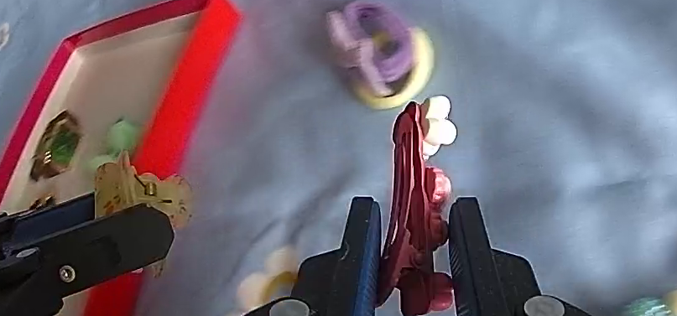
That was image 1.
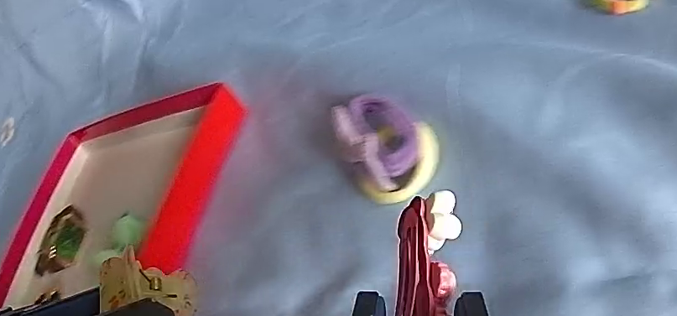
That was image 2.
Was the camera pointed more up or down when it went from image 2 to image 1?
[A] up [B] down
B

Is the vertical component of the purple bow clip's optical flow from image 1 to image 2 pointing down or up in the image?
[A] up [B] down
B

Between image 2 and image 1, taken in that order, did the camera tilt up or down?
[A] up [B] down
B

